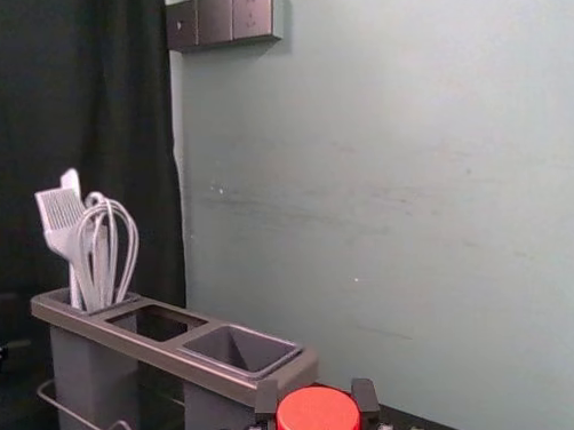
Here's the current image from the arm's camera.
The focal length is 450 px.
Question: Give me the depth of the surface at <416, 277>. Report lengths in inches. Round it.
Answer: 30

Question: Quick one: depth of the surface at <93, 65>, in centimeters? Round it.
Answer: 88

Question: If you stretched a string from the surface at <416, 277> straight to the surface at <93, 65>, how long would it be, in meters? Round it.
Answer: 0.73

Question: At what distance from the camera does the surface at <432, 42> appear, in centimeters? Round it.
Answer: 70

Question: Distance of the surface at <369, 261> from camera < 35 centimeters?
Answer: No

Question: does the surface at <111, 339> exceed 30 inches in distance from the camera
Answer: No

